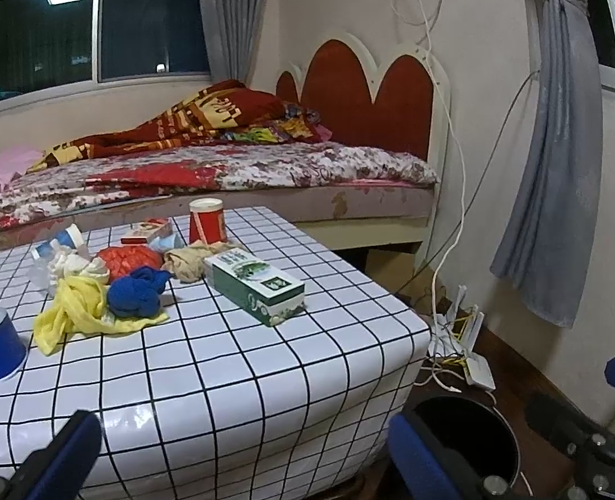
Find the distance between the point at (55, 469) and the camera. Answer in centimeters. ~5.9 centimeters.
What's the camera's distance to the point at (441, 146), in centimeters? ~115.5 centimeters.
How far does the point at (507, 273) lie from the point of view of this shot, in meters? ~0.869 meters.
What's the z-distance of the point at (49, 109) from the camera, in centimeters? ~155.2 centimeters.
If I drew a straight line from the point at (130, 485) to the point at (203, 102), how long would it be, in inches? ~72.3 inches.
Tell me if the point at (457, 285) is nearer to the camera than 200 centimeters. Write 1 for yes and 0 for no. 1
